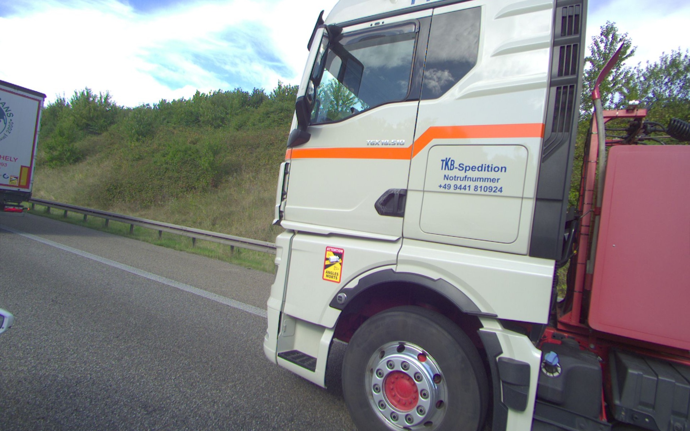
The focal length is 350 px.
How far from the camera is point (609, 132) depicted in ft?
8.39

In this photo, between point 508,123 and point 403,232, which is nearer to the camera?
point 508,123

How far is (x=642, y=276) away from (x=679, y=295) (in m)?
0.17

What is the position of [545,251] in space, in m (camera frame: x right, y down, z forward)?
(1.10, 0.14, 1.96)

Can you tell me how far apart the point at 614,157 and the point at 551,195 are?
0.64 metres

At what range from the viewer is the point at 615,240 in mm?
2068

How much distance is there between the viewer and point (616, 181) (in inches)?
90.6

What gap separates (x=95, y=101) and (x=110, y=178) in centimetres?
3150

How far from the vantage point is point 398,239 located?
8.08 feet

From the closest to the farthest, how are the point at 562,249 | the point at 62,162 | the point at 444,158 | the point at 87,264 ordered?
1. the point at 562,249
2. the point at 444,158
3. the point at 87,264
4. the point at 62,162

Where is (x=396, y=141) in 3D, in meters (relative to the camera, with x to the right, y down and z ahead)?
(0.36, -0.57, 2.50)

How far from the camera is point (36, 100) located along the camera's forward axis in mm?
10055

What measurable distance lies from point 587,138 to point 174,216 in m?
19.9

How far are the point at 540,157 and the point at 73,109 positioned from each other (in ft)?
196

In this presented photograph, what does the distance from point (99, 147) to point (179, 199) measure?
23601mm

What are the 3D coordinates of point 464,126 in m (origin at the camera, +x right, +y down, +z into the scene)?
(0.75, -0.60, 2.26)

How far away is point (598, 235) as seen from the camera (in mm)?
2468

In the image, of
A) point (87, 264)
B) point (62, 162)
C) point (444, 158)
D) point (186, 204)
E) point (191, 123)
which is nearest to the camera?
point (444, 158)

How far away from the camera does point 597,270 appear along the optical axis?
2.48m

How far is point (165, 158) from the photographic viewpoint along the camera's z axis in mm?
23954

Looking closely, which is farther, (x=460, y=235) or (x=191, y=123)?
(x=191, y=123)

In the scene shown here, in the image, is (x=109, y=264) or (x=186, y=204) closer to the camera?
(x=109, y=264)

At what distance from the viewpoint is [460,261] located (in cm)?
222
